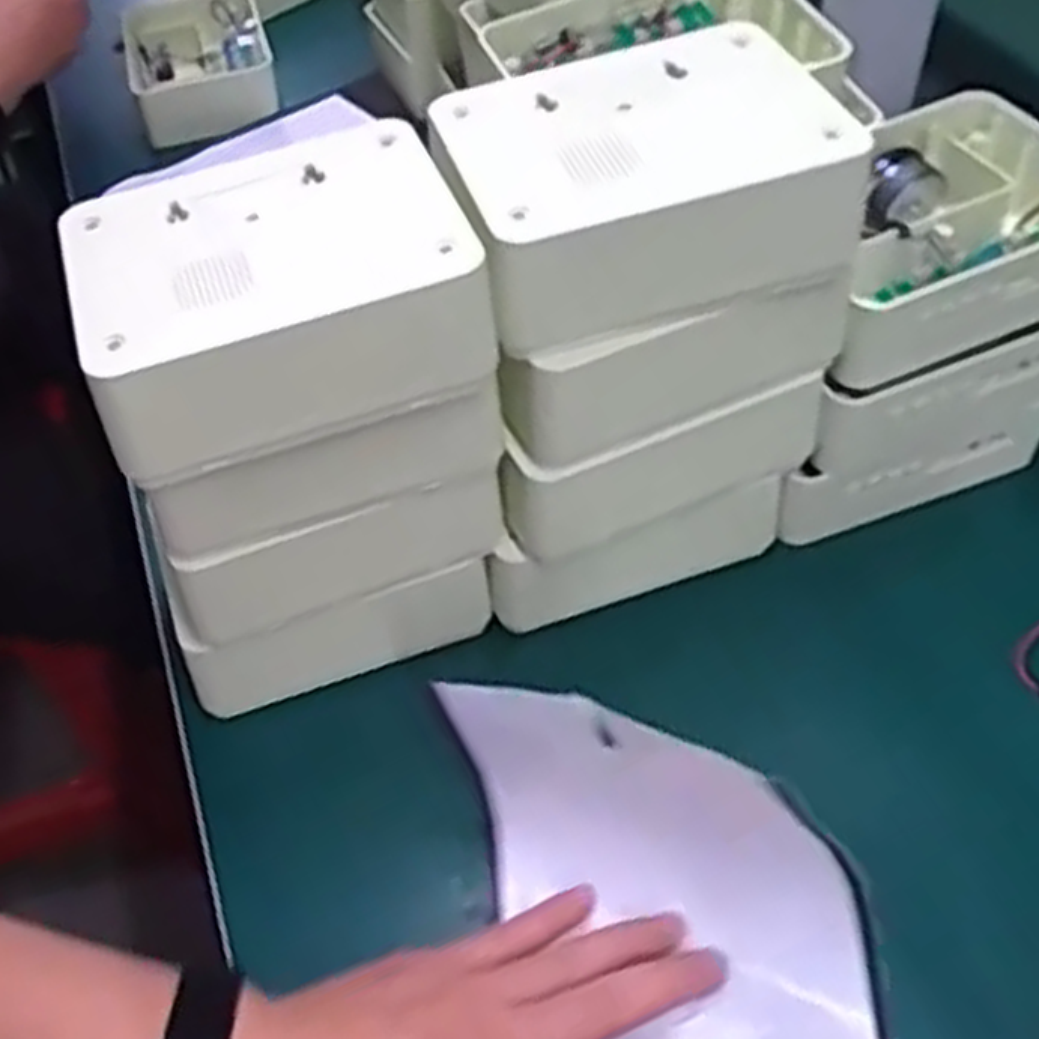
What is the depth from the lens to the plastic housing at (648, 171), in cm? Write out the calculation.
Edges: (476, 230), (868, 129)
Physical size parallel to the image plane ≈ 15.4 cm
Apparent size = √((868 - 476)² + (230 - 129)²) = 405 px
Focal length ≈ 1200 px
Depth = focal length · physical size / apparent size = 1200 · 15.4 / 405 = 45.6 cm
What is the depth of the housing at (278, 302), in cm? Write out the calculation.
Edges: (78, 361), (478, 238)
Physical size parallel to the image plane ≈ 15.3 cm
Apparent size = √((478 - 78)² + (361 - 238)²) = 418 px
Depth = focal length · physical size / apparent size = 1200 · 15.3 / 418 = 43.9 cm
